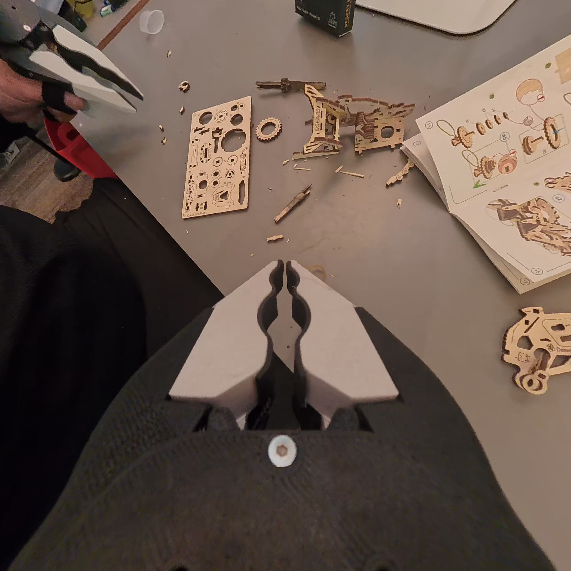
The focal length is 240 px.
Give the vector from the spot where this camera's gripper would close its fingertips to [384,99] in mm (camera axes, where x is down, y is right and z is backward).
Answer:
(-197, 112, -120)

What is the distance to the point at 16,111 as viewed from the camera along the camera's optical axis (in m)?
0.319

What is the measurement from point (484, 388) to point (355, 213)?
7.27 inches

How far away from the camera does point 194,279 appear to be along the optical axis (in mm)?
287

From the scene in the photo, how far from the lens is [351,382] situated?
6.7 centimetres

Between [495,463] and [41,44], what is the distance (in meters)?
0.626

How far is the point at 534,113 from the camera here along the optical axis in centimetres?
20.2

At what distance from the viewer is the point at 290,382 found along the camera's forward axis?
0.731ft

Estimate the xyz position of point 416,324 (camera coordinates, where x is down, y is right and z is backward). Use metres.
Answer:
(0.034, 0.113, -0.206)

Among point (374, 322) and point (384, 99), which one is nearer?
point (374, 322)

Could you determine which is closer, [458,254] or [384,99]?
[458,254]

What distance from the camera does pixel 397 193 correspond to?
0.790ft

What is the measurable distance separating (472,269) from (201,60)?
48.4 cm

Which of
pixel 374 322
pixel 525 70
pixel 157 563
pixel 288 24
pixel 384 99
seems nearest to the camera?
pixel 157 563

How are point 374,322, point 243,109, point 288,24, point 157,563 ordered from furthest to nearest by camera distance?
point 288,24 > point 243,109 > point 374,322 > point 157,563

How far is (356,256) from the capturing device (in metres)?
0.236

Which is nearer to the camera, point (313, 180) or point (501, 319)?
point (501, 319)

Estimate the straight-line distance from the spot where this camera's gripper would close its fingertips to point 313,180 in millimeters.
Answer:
161

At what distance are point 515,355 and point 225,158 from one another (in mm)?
353

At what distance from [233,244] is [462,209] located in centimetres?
22.9

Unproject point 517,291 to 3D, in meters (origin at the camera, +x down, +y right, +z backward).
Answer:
(0.005, 0.187, -0.193)

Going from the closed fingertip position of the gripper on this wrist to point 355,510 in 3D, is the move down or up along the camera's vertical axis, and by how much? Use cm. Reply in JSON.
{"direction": "down", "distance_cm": 5.4}

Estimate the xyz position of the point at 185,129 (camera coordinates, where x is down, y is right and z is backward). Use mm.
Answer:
(-227, -145, -348)

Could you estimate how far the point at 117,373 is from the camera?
245mm

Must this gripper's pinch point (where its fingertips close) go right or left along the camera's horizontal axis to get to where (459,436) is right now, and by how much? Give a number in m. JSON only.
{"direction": "right", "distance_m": 0.040}

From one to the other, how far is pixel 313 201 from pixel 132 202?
0.898ft

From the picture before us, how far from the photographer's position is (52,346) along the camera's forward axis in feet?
0.663
